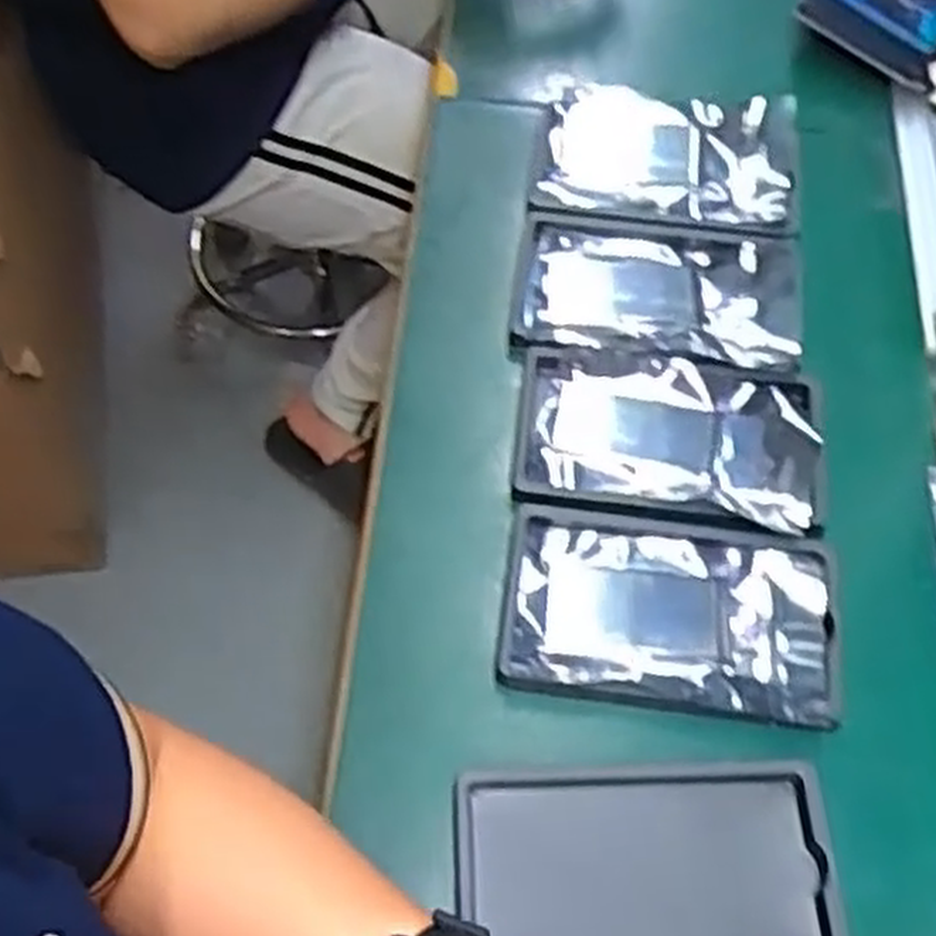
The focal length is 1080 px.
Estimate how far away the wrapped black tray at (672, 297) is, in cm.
61.5
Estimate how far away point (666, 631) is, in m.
0.52
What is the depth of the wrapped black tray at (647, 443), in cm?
56.8
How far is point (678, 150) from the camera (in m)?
0.65
